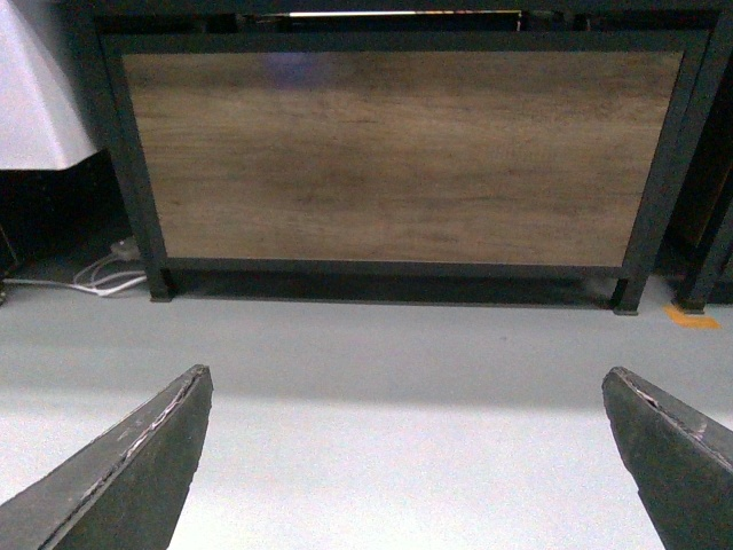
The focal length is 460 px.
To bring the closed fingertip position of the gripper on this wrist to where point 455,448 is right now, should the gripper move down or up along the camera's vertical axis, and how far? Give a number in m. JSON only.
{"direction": "down", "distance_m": 0.236}

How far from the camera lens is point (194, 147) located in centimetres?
84.2

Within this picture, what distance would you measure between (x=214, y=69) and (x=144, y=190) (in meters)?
0.29

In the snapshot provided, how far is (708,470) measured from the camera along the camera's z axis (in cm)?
7.3

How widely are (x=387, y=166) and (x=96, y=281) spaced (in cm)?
83.3

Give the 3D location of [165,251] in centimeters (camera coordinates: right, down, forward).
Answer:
(-43.5, -6.3, 98.4)

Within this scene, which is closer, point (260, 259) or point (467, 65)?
point (467, 65)

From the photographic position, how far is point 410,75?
2.474ft

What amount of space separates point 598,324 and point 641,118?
0.42 metres

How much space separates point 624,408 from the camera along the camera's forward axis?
0.305 feet

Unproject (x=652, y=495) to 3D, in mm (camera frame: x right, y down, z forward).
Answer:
(54, 41, 86)

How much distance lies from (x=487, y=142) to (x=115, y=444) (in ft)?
2.69

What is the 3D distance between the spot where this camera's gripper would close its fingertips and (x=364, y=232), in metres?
0.82

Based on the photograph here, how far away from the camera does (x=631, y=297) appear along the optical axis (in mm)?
970

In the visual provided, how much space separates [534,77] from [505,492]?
0.65 meters

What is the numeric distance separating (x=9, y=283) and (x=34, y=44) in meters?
0.67

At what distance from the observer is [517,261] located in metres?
0.93

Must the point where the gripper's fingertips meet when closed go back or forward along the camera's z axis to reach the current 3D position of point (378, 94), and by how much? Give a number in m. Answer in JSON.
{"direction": "forward", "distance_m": 0.672}

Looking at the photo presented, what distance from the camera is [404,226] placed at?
35.48 inches

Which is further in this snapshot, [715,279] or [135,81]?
[715,279]

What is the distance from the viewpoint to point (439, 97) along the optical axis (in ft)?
2.53

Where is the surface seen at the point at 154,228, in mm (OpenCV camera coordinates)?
(-446, -109, 952)

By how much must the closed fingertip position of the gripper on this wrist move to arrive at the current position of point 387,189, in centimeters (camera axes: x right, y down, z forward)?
(3.2, -19.4, 76.2)

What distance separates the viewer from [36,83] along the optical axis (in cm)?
76.9
